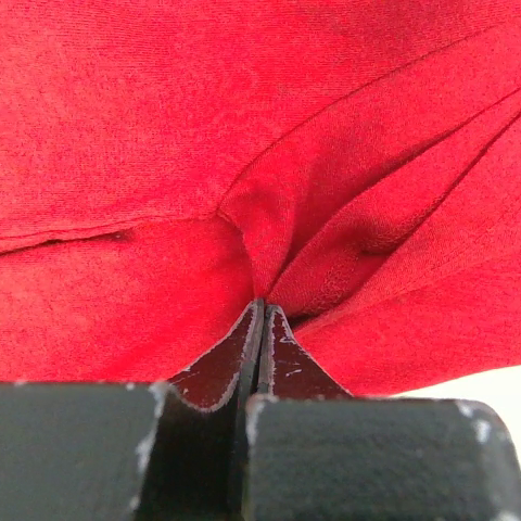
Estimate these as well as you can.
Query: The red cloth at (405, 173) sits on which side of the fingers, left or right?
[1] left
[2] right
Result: 2
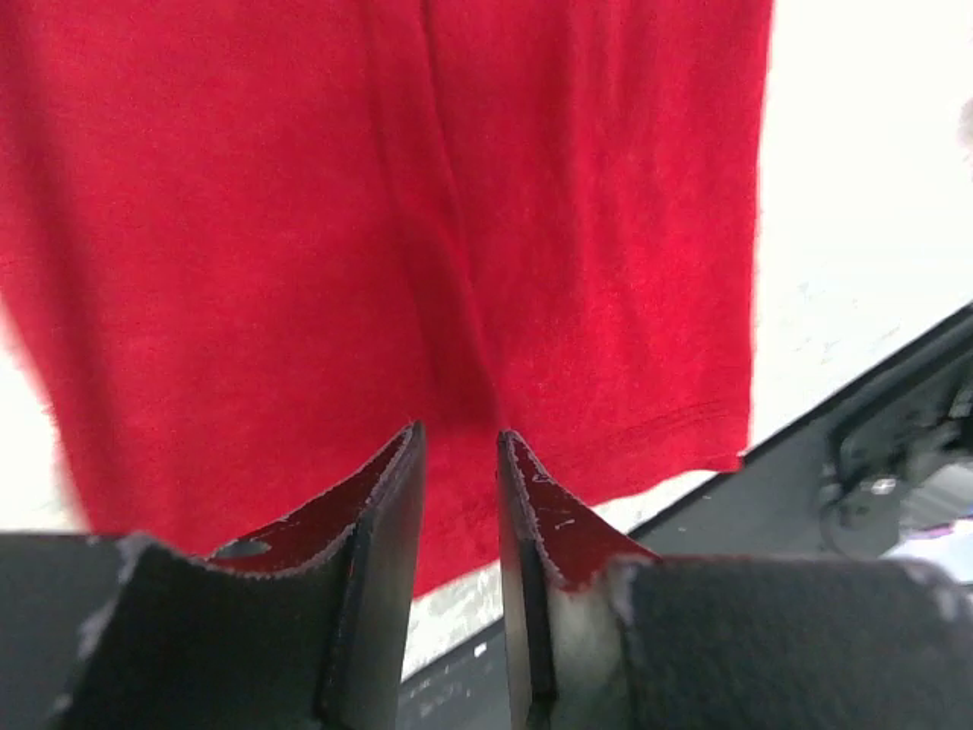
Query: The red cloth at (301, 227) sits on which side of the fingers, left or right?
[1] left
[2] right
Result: 1
